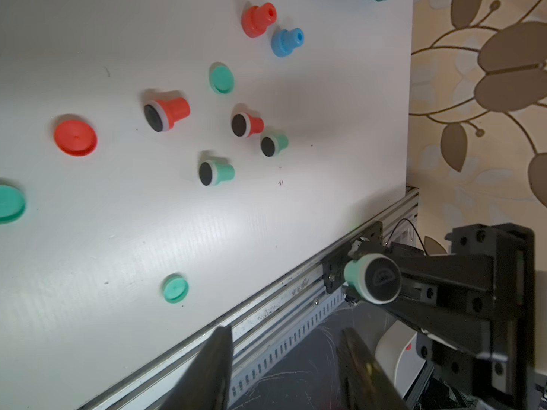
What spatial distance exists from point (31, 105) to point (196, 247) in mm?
174

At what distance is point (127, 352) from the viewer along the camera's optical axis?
262 millimetres

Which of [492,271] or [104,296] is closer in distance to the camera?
[492,271]

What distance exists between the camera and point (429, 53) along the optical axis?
1.844 ft

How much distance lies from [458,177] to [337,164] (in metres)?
0.383

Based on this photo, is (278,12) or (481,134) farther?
(481,134)

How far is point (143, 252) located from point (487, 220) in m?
0.710

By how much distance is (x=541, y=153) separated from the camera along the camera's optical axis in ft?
1.522

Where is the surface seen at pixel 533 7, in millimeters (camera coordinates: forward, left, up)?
(421, -476, 338)

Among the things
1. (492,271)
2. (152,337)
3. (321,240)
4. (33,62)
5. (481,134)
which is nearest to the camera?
(492,271)

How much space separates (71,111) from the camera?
0.665 ft

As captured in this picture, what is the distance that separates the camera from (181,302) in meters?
0.288

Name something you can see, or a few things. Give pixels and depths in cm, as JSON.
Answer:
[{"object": "red cap", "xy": [76, 137], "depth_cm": 20.6}, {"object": "blue stamp", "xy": [287, 42], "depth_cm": 28.7}]

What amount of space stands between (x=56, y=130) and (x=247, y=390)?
377 millimetres

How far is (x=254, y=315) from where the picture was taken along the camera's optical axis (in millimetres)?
360

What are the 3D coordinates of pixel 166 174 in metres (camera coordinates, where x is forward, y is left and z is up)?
(0.255, 0.106, 0.029)

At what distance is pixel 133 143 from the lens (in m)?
0.233

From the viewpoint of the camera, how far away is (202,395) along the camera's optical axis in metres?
0.067
